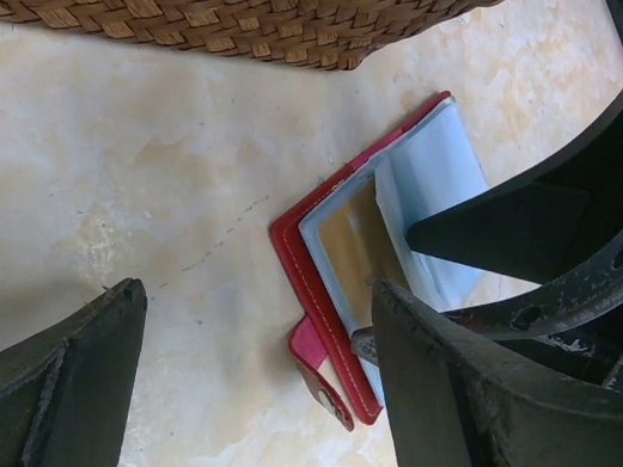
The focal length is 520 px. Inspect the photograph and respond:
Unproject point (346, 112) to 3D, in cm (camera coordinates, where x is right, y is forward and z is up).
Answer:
(1.5, 24.3, 5.6)

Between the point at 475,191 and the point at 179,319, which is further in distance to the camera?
the point at 475,191

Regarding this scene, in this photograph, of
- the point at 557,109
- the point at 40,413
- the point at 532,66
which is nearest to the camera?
the point at 40,413

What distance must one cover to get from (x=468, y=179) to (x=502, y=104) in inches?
3.44

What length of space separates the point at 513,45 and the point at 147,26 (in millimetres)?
307

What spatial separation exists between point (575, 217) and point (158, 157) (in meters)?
0.167

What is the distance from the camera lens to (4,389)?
0.225 ft

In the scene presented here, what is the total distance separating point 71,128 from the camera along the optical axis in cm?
15.0

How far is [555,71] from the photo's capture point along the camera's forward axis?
43.3 centimetres

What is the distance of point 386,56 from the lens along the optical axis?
0.268 meters

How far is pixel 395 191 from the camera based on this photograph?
258mm

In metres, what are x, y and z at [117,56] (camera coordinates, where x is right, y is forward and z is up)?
(-0.064, 0.162, 0.058)

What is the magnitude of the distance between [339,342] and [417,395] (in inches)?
4.48

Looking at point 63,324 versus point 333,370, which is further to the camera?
point 333,370

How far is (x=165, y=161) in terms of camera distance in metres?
0.173

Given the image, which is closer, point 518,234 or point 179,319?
point 179,319

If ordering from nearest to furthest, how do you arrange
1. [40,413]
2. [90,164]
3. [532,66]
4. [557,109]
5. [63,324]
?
[40,413], [63,324], [90,164], [532,66], [557,109]

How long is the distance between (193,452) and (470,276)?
7.45 inches

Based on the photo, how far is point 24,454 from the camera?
7.0 centimetres

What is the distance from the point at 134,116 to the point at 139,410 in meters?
0.096

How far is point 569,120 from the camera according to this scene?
0.446m

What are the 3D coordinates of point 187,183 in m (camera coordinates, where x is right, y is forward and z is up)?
(-0.044, 0.179, 0.018)

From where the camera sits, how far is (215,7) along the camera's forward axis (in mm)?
145
